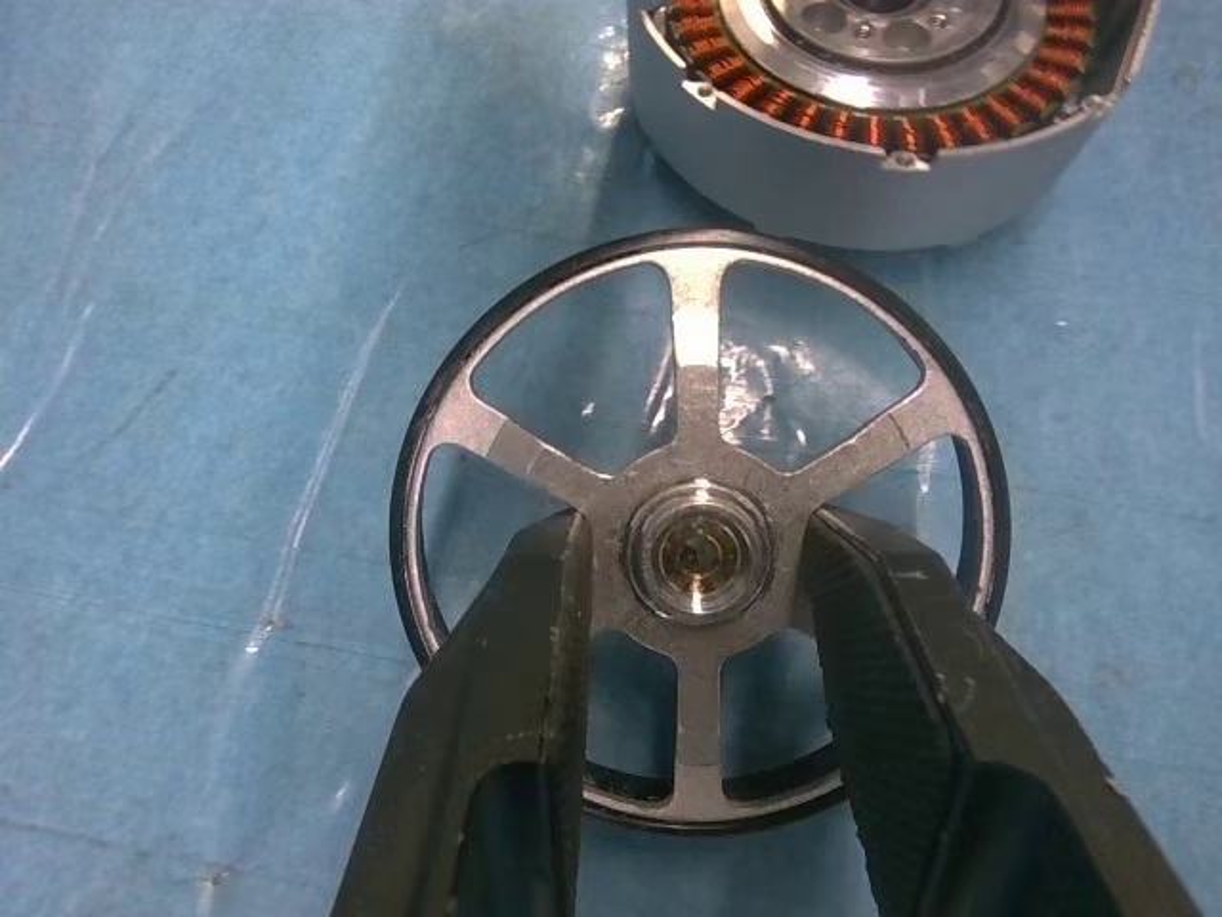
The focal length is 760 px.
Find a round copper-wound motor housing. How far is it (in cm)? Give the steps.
Position in the image: (842, 123)
Edge pixels: (642, 125), (1096, 125)
Size in pixels = 1096 - 642 = 454 px
Physical size ~ 7.6 cm
Depth = focal length * physical size / size in pixels = 760 * 7.6 / 454 = 12.7 cm
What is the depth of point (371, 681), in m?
0.126
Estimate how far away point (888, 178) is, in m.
0.120
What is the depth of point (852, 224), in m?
0.129
